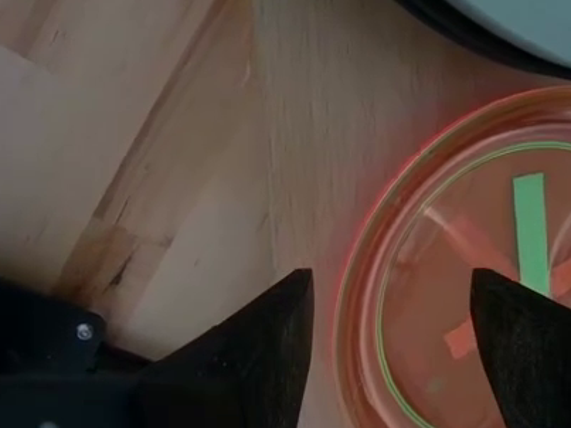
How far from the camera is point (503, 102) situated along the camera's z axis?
139 millimetres

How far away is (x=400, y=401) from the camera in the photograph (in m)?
0.158

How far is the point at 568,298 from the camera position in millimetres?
162

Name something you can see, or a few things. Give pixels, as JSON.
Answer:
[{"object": "pink plate", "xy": [544, 285]}]

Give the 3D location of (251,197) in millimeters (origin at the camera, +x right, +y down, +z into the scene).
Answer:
(-20, -10, 299)

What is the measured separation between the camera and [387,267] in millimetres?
149

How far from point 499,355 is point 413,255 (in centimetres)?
6.9

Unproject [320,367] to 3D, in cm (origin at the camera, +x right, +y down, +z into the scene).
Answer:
(1.2, 5.3, 15.8)

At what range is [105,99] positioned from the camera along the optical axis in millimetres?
275

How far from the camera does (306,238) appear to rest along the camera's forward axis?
154 mm

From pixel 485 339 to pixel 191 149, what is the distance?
0.229 m

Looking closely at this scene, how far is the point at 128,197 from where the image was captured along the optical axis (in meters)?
0.289

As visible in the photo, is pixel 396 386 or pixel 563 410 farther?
pixel 396 386

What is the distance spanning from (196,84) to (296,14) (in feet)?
0.496

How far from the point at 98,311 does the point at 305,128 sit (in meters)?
0.216

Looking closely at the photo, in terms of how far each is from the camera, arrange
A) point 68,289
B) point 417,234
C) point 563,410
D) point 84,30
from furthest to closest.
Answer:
1. point 68,289
2. point 84,30
3. point 417,234
4. point 563,410

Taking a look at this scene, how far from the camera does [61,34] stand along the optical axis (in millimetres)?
265

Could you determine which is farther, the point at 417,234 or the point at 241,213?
the point at 241,213
